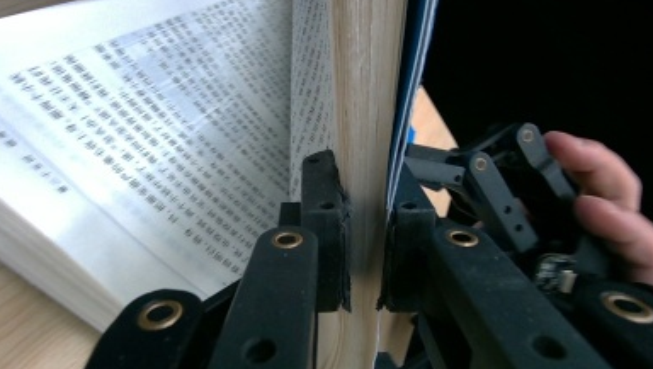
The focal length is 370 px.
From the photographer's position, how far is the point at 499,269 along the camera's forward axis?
2.57 inches

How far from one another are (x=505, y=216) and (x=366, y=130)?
0.308 feet

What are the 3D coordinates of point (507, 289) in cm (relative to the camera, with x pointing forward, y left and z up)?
(6.0, -3.0, -1.7)

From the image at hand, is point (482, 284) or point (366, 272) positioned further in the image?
point (366, 272)

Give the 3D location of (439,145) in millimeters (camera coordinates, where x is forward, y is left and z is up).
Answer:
(424, -129, 45)

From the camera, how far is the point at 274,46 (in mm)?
259

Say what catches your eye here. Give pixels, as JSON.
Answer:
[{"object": "printed pages", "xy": [143, 148]}]

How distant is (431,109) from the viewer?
0.434 m

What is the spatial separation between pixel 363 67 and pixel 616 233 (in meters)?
0.143

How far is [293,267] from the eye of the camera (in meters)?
0.067

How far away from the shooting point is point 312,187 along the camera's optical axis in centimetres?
9.5

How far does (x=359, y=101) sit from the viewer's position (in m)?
0.087

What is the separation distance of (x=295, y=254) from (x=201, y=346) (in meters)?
0.023

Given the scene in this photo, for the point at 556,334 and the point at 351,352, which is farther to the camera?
the point at 351,352

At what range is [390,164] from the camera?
0.088 meters

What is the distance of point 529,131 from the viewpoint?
153mm

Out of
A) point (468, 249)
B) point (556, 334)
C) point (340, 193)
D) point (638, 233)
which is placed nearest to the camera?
point (556, 334)
